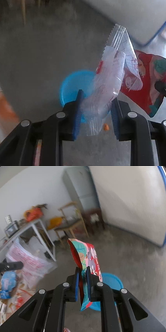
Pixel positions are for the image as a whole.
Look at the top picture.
From the camera's point of view, how much farther is the grey concrete floor near (34, 57) than the round bin near (71, 87)? [cm]
21.7 centimeters

From the camera's point of view, how much farther is the red snack bag near (149, 80) than the surface at (115, 68)? [cm]
7.8 centimeters

From the camera's point of view, how much farther is the surface at (1, 22) than the surface at (118, 66)? [cm]
73.5 centimeters

From the camera's point of view, how much farther is the surface at (158, 80) than the surface at (104, 107)? [cm]
6.9 centimeters

Is the surface at (88, 63) less than 200 centimeters out from the lens? Write 1 for yes and 0 for no.
1

